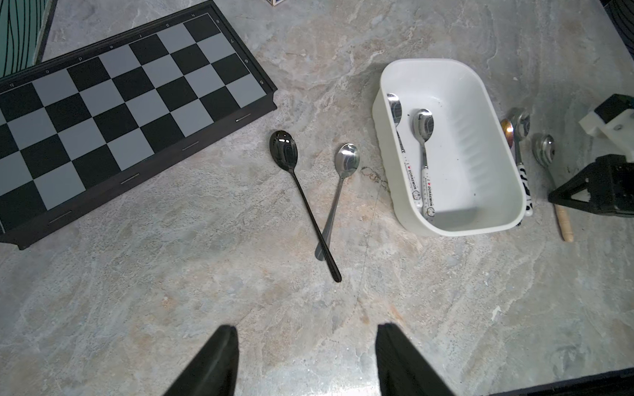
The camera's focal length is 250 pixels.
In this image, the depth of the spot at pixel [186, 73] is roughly 327 mm.
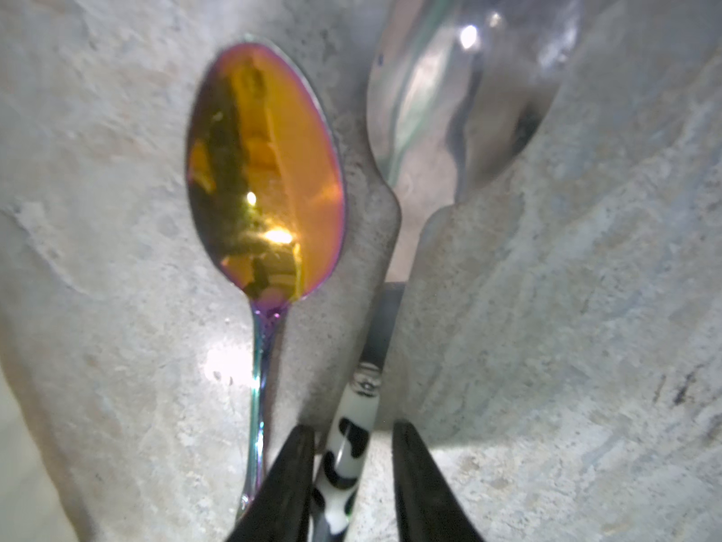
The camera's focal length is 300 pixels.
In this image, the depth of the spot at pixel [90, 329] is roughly 79 mm.
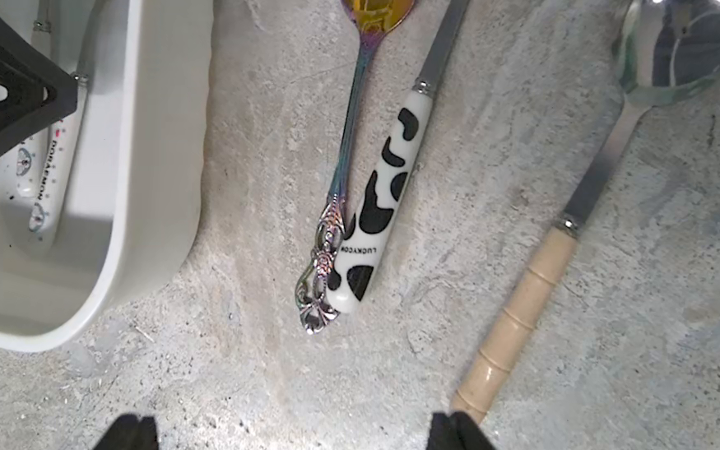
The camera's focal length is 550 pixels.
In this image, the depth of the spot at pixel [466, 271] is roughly 212 mm.
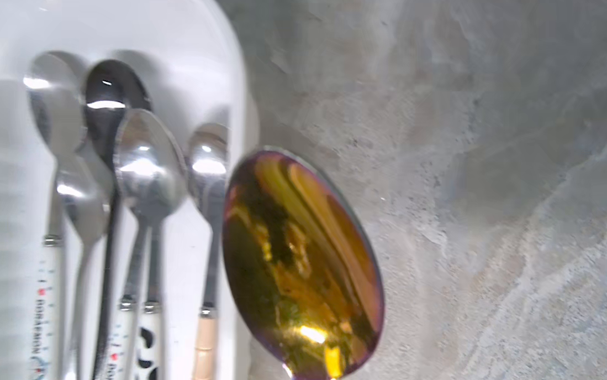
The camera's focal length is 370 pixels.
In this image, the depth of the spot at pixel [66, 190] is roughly 209 mm.
